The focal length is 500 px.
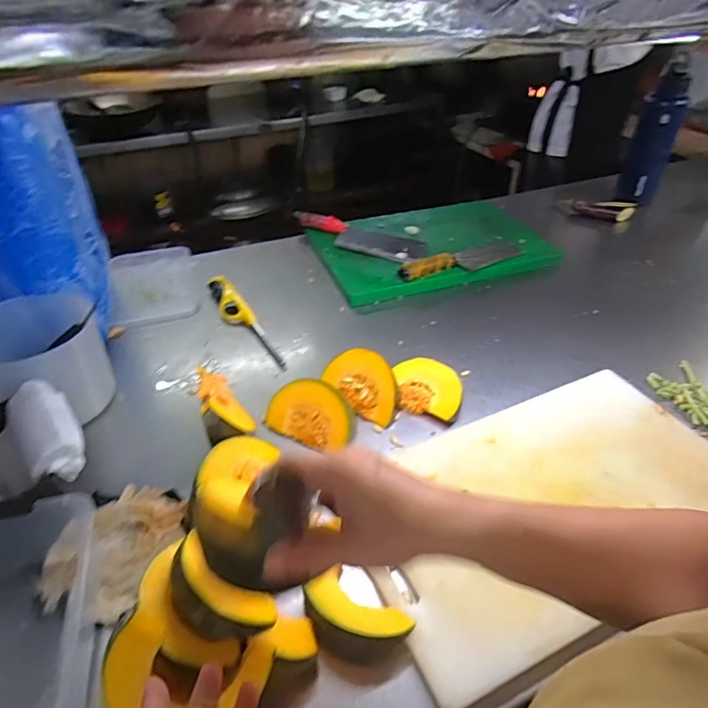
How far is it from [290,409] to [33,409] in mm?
288

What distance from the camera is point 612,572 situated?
0.303 meters

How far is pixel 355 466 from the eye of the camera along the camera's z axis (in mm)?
315

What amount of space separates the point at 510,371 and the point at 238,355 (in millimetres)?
423

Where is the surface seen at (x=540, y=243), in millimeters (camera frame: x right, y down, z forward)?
(402, -237, 1066)

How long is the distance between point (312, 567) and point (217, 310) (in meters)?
0.636

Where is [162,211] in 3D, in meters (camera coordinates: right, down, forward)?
(-0.960, -0.715, 2.489)

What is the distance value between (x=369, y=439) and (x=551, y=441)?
22.7 centimetres

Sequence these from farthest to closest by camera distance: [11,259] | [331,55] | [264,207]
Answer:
[264,207] → [11,259] → [331,55]

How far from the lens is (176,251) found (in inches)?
41.46

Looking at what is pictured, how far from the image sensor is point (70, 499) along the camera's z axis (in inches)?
18.04

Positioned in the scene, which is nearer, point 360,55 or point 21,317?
point 360,55

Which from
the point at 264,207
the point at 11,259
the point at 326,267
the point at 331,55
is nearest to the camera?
the point at 331,55

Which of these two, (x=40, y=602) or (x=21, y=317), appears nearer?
(x=40, y=602)

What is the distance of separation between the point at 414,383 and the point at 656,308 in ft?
1.748

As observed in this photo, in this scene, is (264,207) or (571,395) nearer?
(571,395)

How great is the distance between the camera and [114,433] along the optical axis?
2.421 feet

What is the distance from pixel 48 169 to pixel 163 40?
0.550 metres

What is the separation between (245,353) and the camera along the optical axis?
2.579 feet

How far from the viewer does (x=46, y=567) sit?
50.0 cm

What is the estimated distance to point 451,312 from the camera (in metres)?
0.875

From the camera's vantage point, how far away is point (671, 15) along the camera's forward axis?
26.3cm

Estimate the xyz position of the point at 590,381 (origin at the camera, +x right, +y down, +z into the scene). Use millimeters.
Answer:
(331, 39, 694)
